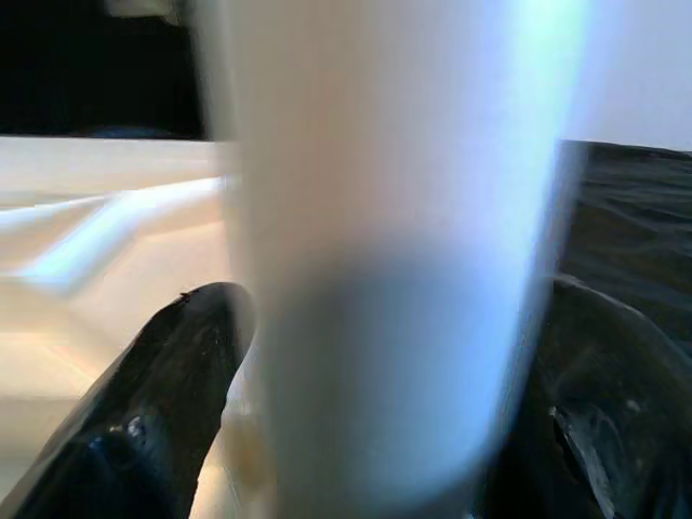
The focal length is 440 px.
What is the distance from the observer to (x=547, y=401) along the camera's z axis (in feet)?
0.20

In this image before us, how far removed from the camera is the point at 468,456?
61mm

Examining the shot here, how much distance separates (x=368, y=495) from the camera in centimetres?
6.1

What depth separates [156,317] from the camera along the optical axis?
76mm

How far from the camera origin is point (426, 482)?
61mm

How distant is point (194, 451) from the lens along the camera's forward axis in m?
0.07

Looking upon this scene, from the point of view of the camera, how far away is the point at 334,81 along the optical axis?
0.06 metres

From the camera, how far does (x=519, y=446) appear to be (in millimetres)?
61

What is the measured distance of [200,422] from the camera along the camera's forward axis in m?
0.07
